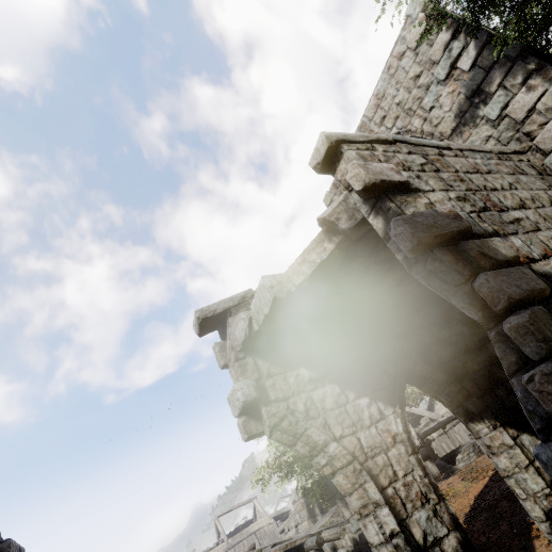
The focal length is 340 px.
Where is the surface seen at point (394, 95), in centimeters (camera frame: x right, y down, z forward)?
(315, -476, 898)

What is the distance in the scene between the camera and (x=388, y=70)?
29.7ft

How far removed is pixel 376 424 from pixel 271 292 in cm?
276

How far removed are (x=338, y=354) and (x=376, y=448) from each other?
1608 millimetres

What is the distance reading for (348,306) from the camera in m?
5.95

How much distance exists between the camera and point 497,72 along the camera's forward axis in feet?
22.0

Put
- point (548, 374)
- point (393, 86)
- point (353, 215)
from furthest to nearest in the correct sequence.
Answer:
point (393, 86) > point (353, 215) > point (548, 374)

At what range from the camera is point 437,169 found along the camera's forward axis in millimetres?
4508

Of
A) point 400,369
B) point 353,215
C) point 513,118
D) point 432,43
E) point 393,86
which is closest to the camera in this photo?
point 353,215

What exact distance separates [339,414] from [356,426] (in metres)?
0.32

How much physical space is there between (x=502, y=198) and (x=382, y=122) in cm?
591

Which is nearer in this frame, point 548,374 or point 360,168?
point 548,374

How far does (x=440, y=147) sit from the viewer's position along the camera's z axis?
5.11 metres

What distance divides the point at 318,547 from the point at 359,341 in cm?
630

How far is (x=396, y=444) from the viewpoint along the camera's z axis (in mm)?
5129

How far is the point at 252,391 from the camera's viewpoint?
5.03 meters

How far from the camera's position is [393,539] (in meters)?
4.21

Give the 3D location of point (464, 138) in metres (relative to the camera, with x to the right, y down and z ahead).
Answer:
(4.21, -3.08, 7.49)

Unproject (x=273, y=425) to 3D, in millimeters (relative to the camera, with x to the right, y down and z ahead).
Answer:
(-34, 2157, 4848)

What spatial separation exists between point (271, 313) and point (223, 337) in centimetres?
147

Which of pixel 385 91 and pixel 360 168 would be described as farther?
pixel 385 91

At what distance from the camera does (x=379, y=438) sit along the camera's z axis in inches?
202

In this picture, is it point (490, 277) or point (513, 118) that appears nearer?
point (490, 277)
